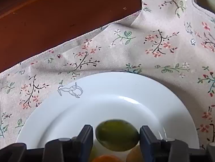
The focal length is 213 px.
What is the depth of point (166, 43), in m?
0.291
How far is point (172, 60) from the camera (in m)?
0.272
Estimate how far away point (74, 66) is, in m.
0.319
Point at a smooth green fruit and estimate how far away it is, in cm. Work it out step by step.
Position in the image: (117, 134)
Edge pixels: (117, 119), (117, 151)
Size in the image = 151 - 119 = 32 px
Physical size ≈ 2.2 cm
Distance from the camera = focal length · physical size / size in the image = 213 · 2.2 / 32 = 14.6 cm
